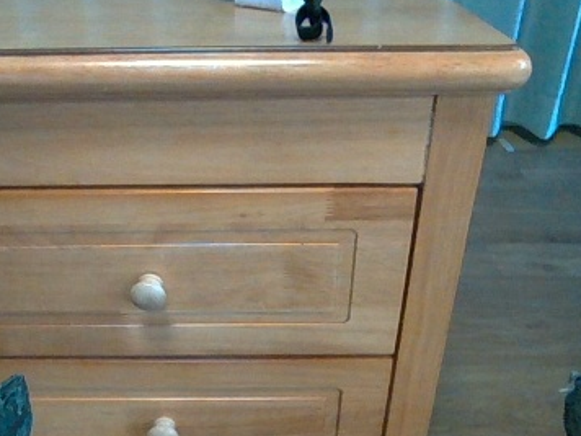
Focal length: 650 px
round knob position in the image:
(149,293)
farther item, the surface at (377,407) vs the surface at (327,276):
the surface at (377,407)
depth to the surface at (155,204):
43.2 centimeters
